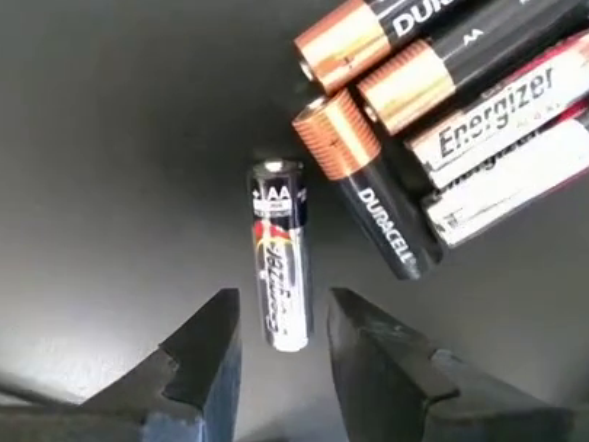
Q: In three-dimensional space, how far apart are the single silver-and-black battery located at (277,262) and the spot at pixel (451,224)? Use a full sentence.
A: A straight line from the single silver-and-black battery located at (277,262) to the spot at pixel (451,224) would be 4.3 cm long.
Q: Which is closest to the camera between the spot at pixel (47,208) and the spot at pixel (333,18)? Use a full sentence.
A: Measured from the camera, the closer of the spot at pixel (47,208) and the spot at pixel (333,18) is the spot at pixel (333,18).
Q: Depth to the spot at pixel (18,109), please. Use a full sentence.
A: The camera sees the spot at pixel (18,109) at a depth of 11.2 cm.
Q: Distance of the spot at pixel (333,18) relative to the spot at pixel (482,319)? Use a full sentence.
A: In the real scene, the spot at pixel (482,319) and the spot at pixel (333,18) are separated by 10.2 cm, point to point.
Q: How far from the camera would you say the spot at pixel (451,224) is? Use a full sentence.
A: The scene depth at the spot at pixel (451,224) is 11.7 cm.
